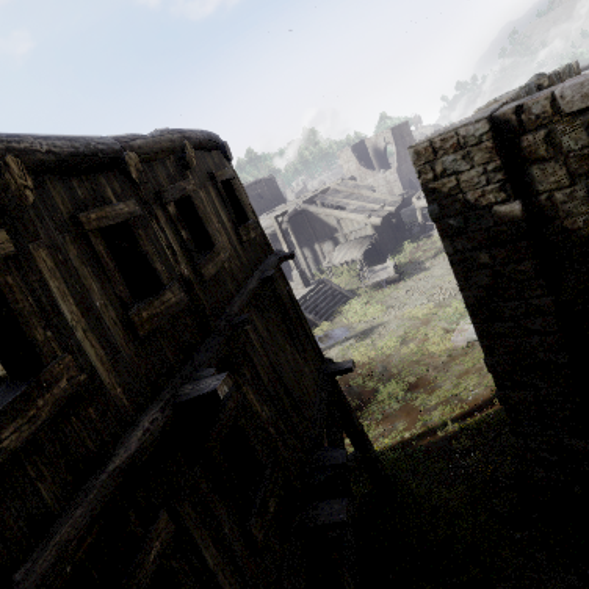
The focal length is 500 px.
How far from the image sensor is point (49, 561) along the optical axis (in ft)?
9.69

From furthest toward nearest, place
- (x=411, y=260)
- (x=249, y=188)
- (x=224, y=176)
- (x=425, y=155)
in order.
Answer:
(x=249, y=188), (x=411, y=260), (x=224, y=176), (x=425, y=155)

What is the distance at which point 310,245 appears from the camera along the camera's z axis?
40.1 meters

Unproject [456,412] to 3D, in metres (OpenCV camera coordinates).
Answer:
(4.74, 3.52, 15.84)

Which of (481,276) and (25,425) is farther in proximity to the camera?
(481,276)

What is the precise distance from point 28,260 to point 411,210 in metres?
44.9

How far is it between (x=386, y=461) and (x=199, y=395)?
10873mm

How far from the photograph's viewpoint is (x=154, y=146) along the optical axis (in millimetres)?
7035

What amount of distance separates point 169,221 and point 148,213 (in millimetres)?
542

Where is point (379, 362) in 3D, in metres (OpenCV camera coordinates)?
(3.35, 2.74, 21.00)

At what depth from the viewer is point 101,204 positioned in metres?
5.41

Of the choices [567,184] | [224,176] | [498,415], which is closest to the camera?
[567,184]

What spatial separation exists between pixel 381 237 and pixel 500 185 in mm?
29260

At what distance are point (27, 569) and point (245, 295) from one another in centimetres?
559

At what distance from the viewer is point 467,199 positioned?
28.3ft

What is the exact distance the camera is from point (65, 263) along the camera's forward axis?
441 centimetres

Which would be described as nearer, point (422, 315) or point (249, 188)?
point (422, 315)

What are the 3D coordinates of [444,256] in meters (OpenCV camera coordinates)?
(8.73, -2.31, 31.42)

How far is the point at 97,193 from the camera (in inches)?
214

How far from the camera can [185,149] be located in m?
8.10

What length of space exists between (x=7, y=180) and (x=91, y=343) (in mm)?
1587

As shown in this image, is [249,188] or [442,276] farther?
[249,188]

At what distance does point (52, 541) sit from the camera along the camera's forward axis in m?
3.08
